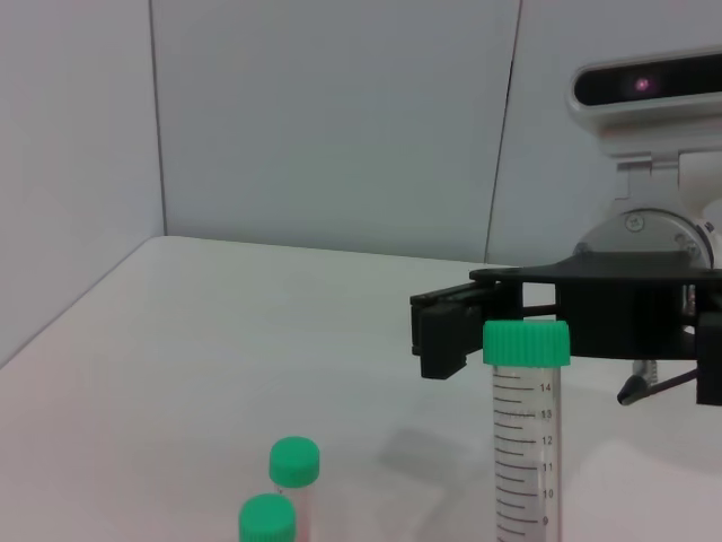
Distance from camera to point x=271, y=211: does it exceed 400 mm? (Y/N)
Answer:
Y
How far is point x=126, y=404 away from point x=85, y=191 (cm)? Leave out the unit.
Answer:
23.2
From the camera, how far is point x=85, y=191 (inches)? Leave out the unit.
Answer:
25.1
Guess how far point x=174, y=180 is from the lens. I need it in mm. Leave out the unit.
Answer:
806
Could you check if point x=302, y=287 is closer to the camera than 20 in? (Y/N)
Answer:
N
